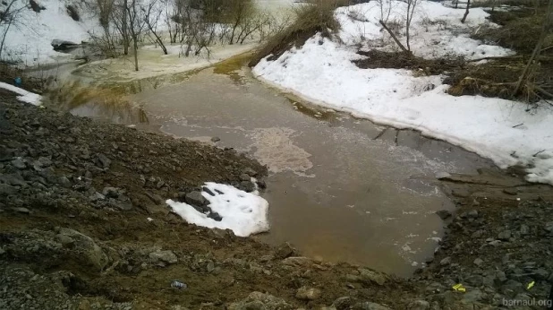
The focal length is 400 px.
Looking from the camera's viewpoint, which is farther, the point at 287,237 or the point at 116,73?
the point at 116,73

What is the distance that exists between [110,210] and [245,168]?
3552mm

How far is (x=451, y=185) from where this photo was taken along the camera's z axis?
28.9 ft

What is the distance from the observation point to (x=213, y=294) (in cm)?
454

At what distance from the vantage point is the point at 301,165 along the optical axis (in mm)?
9641

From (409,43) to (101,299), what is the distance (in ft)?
53.4

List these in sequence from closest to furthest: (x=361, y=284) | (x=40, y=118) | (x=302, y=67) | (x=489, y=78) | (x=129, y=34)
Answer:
(x=361, y=284), (x=40, y=118), (x=489, y=78), (x=302, y=67), (x=129, y=34)

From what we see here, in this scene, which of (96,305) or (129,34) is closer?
(96,305)

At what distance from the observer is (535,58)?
10898mm

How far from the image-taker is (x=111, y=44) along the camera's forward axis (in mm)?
20625

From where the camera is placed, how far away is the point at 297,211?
7852 mm

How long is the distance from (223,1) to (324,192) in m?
20.7

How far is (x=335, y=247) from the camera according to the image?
684 cm

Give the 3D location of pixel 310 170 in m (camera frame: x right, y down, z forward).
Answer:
(0.82, 0.37, 9.39)

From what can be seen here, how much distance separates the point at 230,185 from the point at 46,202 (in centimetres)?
365

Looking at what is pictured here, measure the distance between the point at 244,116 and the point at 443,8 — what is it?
529 inches

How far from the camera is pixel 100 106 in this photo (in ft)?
44.5

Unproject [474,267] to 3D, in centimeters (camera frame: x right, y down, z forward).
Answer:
(284, 161, 568)

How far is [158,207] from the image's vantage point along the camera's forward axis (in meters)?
6.75

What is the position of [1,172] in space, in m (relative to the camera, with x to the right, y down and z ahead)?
(-3.91, 0.25, 5.63)

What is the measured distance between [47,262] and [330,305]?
10.2ft

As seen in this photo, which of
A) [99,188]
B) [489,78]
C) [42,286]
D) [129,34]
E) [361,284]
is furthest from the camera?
[129,34]

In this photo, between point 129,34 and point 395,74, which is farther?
point 129,34
